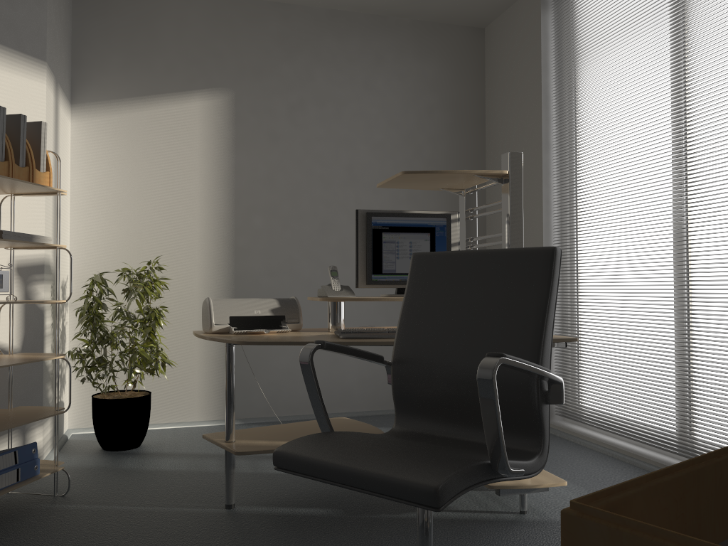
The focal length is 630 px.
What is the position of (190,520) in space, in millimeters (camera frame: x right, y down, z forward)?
(-695, 995, 2531)

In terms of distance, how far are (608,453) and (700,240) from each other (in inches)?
49.6

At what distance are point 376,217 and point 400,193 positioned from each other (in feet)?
5.89

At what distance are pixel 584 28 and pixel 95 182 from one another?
128 inches

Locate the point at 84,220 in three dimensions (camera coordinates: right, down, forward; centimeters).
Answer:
(-183, -34, 413)

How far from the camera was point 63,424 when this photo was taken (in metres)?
3.92

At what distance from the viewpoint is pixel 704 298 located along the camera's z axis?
117 inches

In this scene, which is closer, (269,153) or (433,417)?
(433,417)

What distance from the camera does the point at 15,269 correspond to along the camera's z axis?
3.12 m

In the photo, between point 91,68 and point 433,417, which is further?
point 91,68

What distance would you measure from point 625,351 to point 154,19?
3719mm

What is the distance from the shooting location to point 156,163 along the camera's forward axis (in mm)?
4265

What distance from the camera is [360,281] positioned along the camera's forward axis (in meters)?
3.00

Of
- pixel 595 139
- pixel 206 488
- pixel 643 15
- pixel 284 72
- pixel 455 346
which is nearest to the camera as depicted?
pixel 455 346

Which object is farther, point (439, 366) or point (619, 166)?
point (619, 166)

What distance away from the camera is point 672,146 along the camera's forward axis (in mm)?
3174

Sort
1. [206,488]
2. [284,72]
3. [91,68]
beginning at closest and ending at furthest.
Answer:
1. [206,488]
2. [91,68]
3. [284,72]

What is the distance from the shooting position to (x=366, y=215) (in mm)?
3001

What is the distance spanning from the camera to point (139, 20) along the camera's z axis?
14.0 feet

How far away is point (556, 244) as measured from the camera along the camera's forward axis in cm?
421

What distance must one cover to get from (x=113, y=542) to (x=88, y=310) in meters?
1.63

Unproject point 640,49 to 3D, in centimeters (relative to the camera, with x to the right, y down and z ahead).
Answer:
(151, -122, 343)

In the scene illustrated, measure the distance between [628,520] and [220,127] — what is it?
4449 mm
